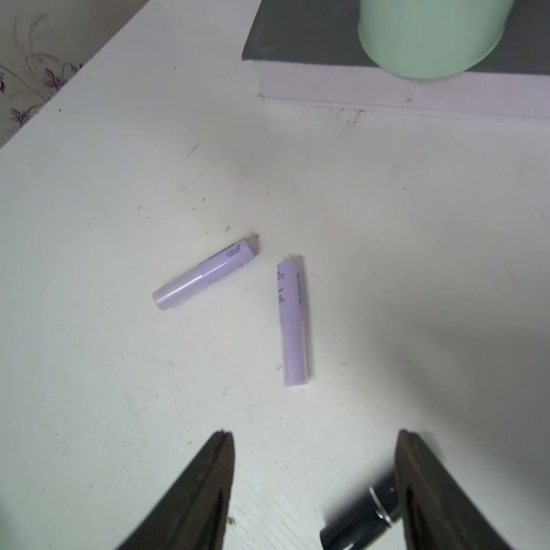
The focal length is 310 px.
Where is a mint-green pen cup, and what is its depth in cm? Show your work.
Location: (423, 39)
Opposite edges: (360, 39), (499, 39)
Apparent span = 499 − 360 = 139 px
Physical span ≈ 9.7 cm
Depth = focal length × physical span ÷ apparent span = 310 × 9.7 ÷ 139 = 21.6 cm
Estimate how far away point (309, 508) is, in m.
0.193
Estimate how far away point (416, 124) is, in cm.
26.3
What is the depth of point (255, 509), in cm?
19.7
